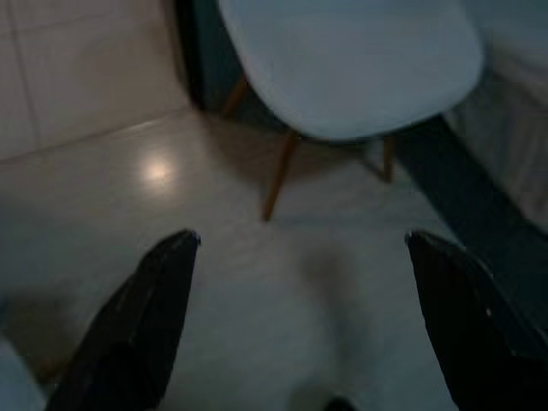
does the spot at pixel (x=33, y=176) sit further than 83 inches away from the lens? No
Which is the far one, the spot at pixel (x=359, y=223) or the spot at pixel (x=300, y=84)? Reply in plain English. When the spot at pixel (x=359, y=223) and the spot at pixel (x=300, y=84) are compared by camera distance, the farther is the spot at pixel (x=359, y=223).
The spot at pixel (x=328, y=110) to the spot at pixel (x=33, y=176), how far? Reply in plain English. The real-world distance between the spot at pixel (x=328, y=110) and the spot at pixel (x=33, y=176) is approximately 30.9 inches.
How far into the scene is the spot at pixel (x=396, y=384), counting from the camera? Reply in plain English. The spot at pixel (x=396, y=384) has a depth from the camera of 30.0 inches.
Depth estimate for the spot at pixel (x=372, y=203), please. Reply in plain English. The scene depth at the spot at pixel (x=372, y=203) is 36.8 inches.
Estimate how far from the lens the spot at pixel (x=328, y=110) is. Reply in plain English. Along the camera's viewing axis, the spot at pixel (x=328, y=110) is 21.1 inches out.
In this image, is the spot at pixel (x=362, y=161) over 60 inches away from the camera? No
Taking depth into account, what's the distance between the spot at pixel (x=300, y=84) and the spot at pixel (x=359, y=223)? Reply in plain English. The straight-line distance between the spot at pixel (x=300, y=84) and the spot at pixel (x=359, y=223) is 18.2 inches.
